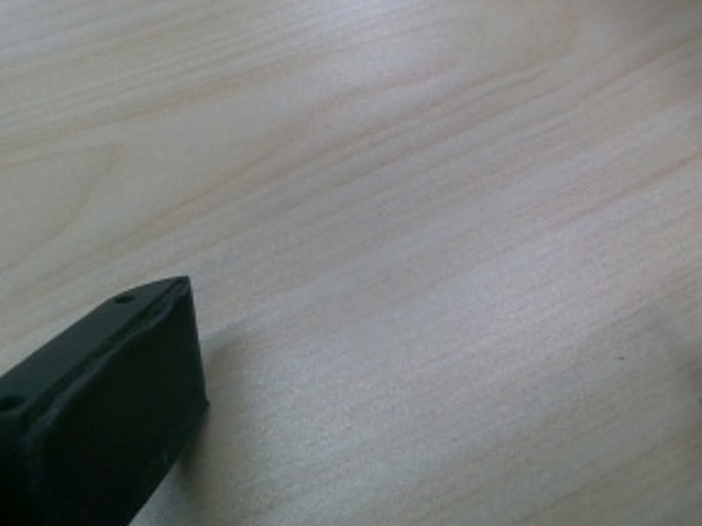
(1) How distant is point (194, 446) from point (59, 243) in inches? Leave out the unit.
Solution: 2.2
(2) How distant is point (373, 194) from point (478, 275) in inches? Leave out the unit.
Solution: 1.1
(3) How distant is point (558, 294) from point (328, 282) in inches? Leave out the unit.
Solution: 1.8
(4) How far back from the lens is point (478, 275) in inches? Leave out the unit.
Solution: 4.2
(5) Estimate depth: point (328, 282). I need it in inches. Leave out the unit.
Solution: 4.2
